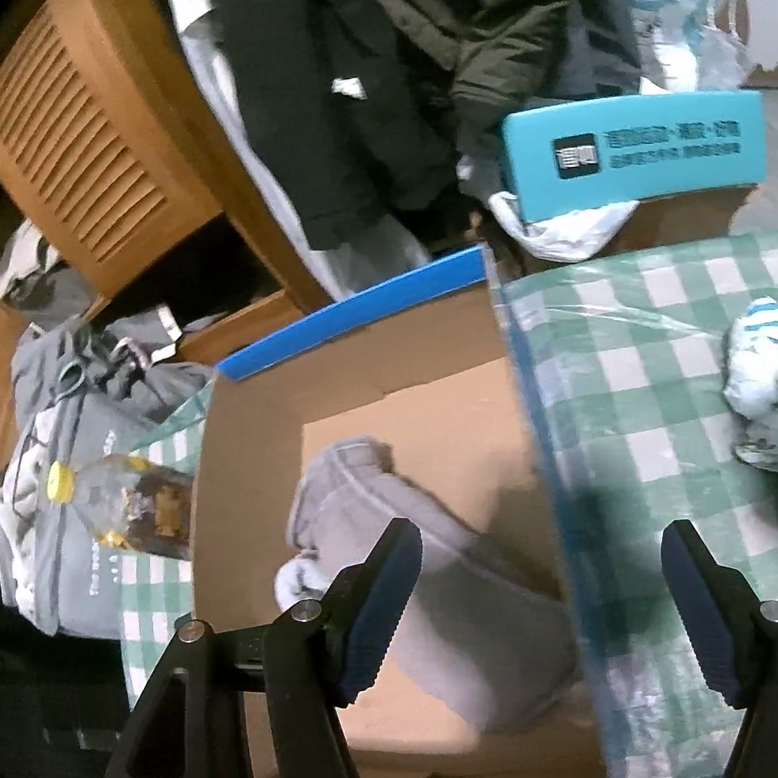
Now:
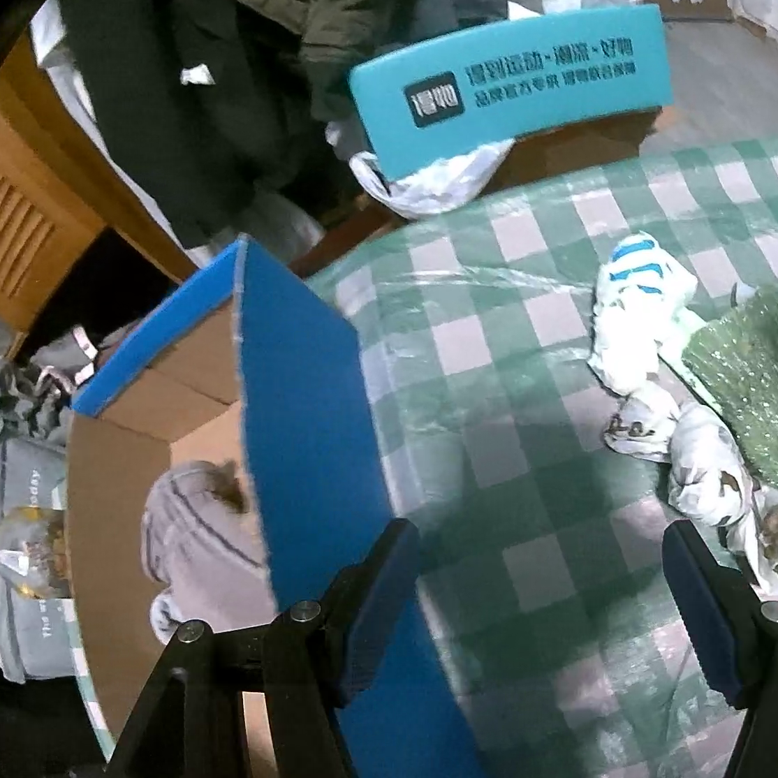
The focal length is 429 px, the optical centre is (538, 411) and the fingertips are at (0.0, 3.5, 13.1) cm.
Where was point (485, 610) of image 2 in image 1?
[641, 581]
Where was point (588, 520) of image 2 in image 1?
[721, 513]
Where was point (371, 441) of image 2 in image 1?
[546, 437]
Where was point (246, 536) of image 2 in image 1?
[424, 508]
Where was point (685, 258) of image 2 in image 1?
out of view
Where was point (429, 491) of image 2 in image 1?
[602, 481]
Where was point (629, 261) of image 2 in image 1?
[760, 317]
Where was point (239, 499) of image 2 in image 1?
[401, 476]
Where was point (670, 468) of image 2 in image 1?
out of view
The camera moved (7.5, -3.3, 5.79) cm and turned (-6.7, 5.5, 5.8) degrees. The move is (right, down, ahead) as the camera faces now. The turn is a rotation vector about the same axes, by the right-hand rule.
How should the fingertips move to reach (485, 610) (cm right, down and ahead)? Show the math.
Match in image 1: (641, 581)
Lens distortion: too large to triangulate
Depth ≈ 20.3 cm
Right of the camera ≈ -2.8 cm
Down from the camera ≈ 10.3 cm
Offset = (right, down, depth) − fingertips = (-2.8, 10.3, 20.3) − (0.0, 3.5, 13.1) = (-2.8, 6.8, 7.2) cm
Between the fingers? no
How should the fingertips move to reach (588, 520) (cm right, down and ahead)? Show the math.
Match in image 1: (721, 513)
Lens distortion: too large to triangulate
Depth ≈ 22.1 cm
Right of the camera ≈ 2.6 cm
Down from the camera ≈ 5.8 cm
Offset = (right, down, depth) − fingertips = (2.6, 5.8, 22.1) − (0.0, 3.5, 13.1) = (2.6, 2.3, 9.0) cm
Between the fingers? no
